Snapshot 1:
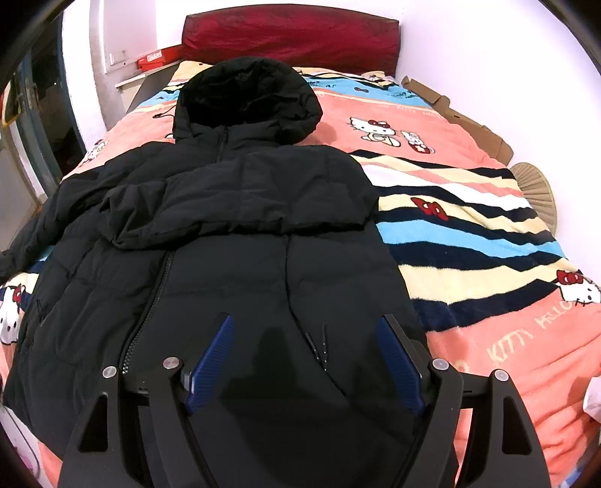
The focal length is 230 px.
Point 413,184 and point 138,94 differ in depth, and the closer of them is point 413,184.
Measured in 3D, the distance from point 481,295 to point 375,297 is 17.5 cm.
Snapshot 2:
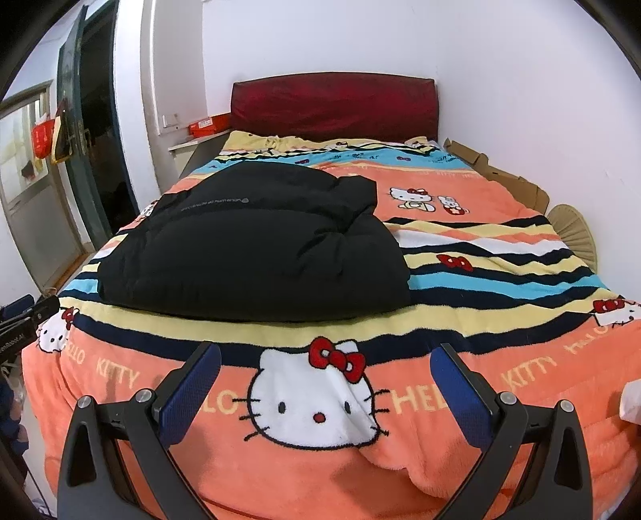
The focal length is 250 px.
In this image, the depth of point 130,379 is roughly 22.8 cm.
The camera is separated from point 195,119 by 140.0 cm.
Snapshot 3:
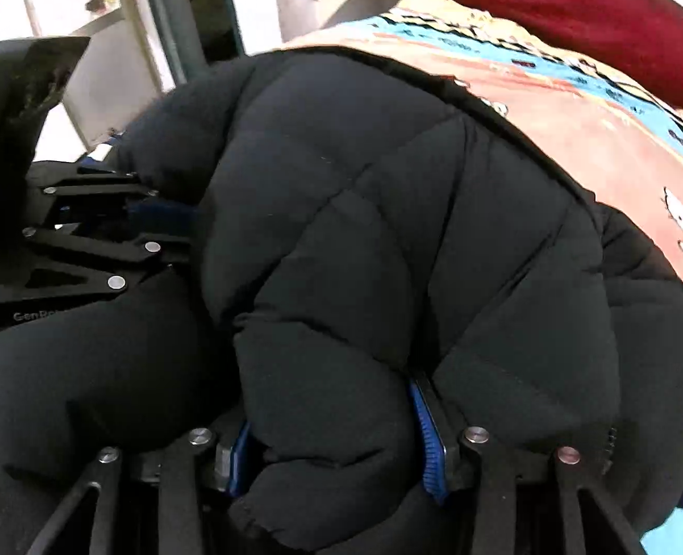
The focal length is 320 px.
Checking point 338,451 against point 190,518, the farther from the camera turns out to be point 338,451.
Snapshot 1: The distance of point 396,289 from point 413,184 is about 29.0 cm.
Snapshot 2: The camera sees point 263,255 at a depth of 28.0 cm.
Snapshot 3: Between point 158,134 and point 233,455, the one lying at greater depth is point 158,134.
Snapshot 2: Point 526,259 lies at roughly 41.3 cm from the camera.
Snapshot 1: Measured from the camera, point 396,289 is 20.8 cm away.
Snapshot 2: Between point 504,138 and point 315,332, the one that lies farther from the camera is point 504,138.
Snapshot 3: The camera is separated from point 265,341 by 8.7 cm.
